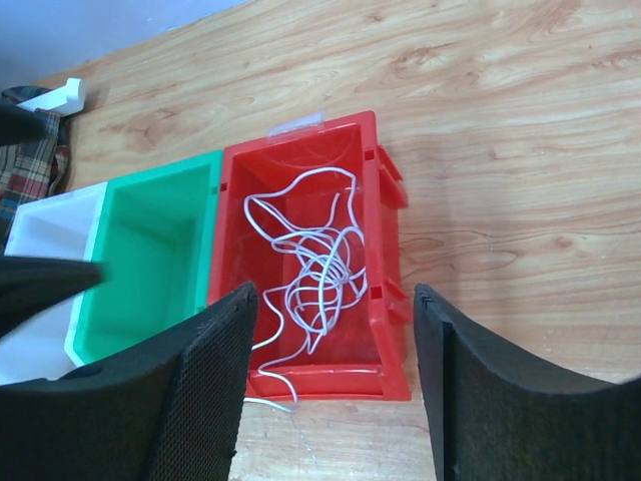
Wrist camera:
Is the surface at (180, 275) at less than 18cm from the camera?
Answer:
no
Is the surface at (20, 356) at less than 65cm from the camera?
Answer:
yes
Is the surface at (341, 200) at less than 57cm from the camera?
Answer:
yes
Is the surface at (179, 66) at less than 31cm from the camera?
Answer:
no
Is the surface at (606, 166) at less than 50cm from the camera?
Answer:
yes
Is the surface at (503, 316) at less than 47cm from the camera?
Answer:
yes
